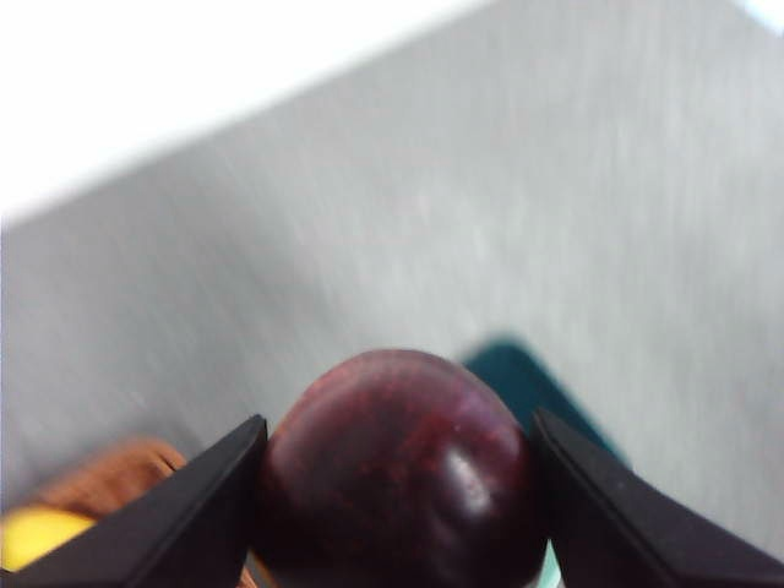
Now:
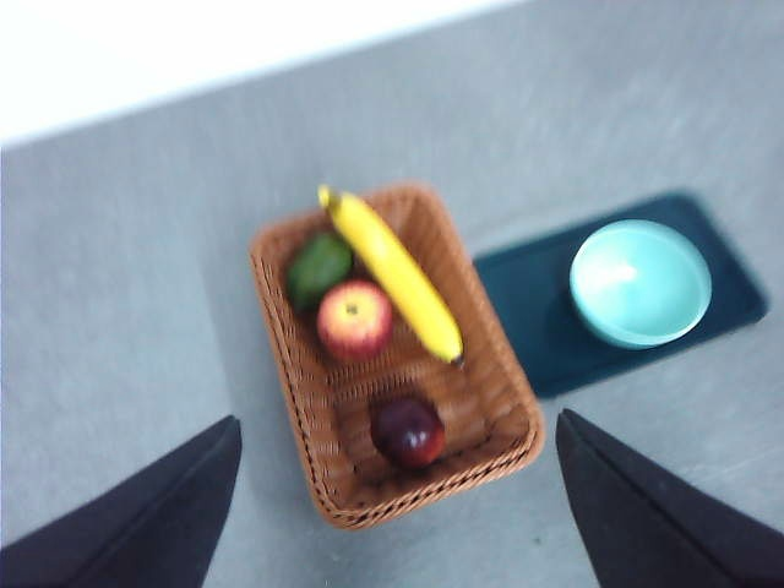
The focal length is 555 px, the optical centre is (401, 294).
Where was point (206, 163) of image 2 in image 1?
out of view
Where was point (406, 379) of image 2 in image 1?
out of view
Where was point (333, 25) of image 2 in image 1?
[14, 190]
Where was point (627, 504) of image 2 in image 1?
on the gripper
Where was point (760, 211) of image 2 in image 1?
[591, 346]
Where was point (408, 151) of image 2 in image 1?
[149, 354]
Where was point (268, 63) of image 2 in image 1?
out of view
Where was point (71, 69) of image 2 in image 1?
out of view
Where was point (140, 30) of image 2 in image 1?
out of view
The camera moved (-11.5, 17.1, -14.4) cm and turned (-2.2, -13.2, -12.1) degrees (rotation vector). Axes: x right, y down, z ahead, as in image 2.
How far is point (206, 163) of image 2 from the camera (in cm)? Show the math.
Match in image 1: out of view, so can't triangulate
Depth ≈ 66.9 cm
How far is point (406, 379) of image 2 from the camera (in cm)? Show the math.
Match in image 1: out of view, so can't triangulate
Depth ≈ 52.9 cm
